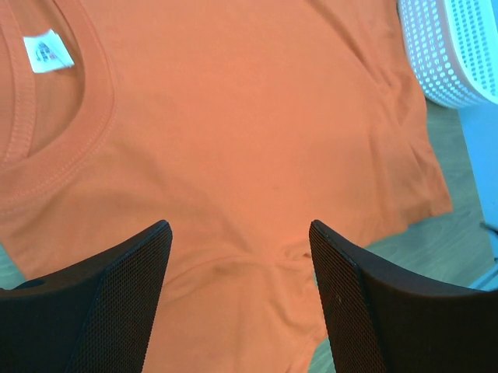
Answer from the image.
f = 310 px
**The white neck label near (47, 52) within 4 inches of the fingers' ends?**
no

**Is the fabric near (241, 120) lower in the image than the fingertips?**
no

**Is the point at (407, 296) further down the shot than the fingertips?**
yes

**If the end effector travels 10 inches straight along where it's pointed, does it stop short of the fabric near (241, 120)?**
no

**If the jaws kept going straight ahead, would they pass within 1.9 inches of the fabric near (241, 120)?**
no

